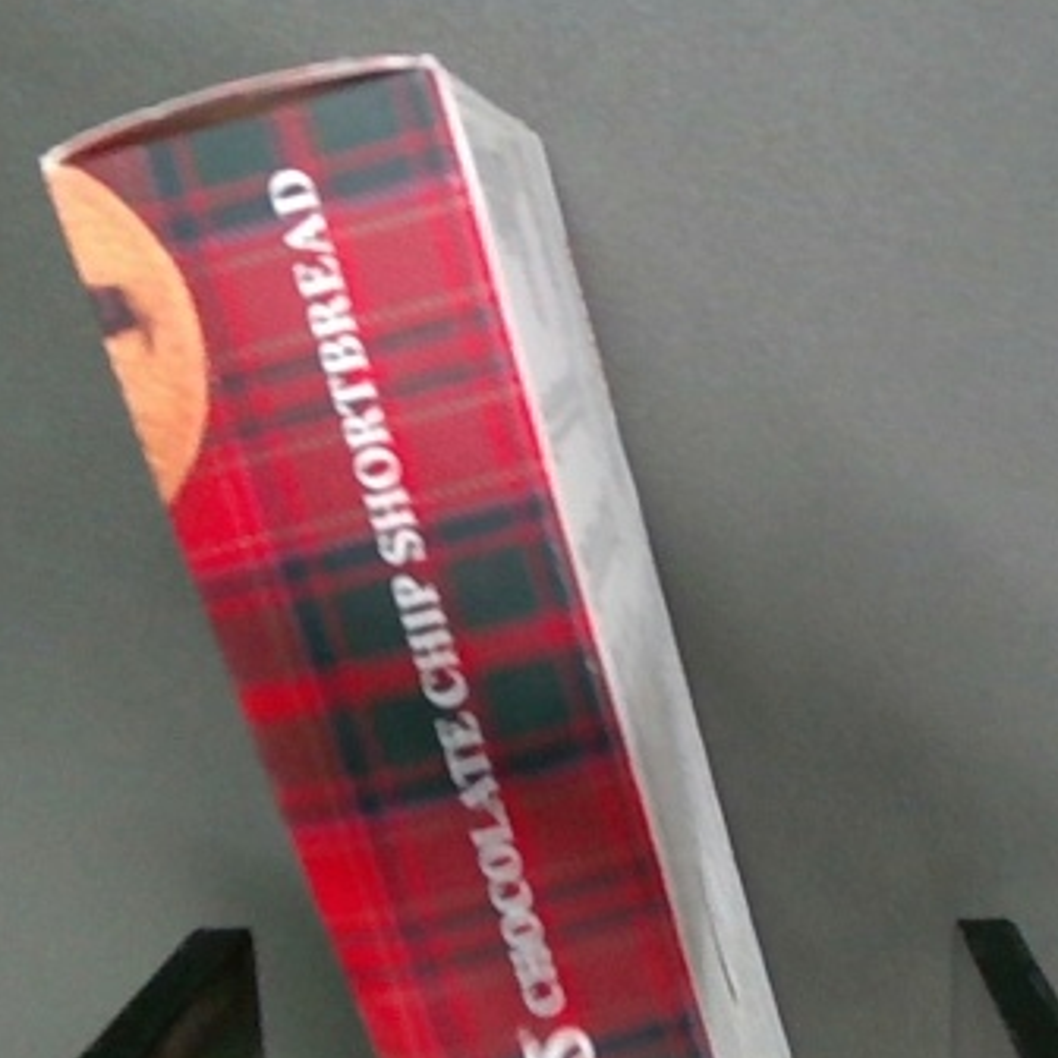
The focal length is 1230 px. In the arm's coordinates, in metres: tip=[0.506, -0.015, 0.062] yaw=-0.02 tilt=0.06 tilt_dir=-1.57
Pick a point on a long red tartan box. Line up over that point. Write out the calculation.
Long red tartan box: at (410, 621)
Where the gripper would land: (595, 930)
Offset right in the image ≈ -0.016 m
Offset up in the image ≈ 0.051 m
Image right, in the arm's axes = (cos(yaw), sin(yaw)) = (cos(-0.02), sin(-0.02)) = (1.000, -0.020)
Image up, in the arm's axes = (-sin(yaw), cos(yaw)) = (0.020, 1.000)
Move = offset right × image right + offset up × image up = -0.016 × (1.000, -0.020) + 0.051 × (0.020, 1.000) = (-0.015, 0.051) m
New position = tip + move = (0.506, -0.015) + (-0.015, 0.051) = (0.491, 0.036) m
Distance to move = √((-0.015)² + 0.051²) = 0.053 m
Lined up to begin with (within 0.02 m)? 0.053 ≥ 0.02, so no
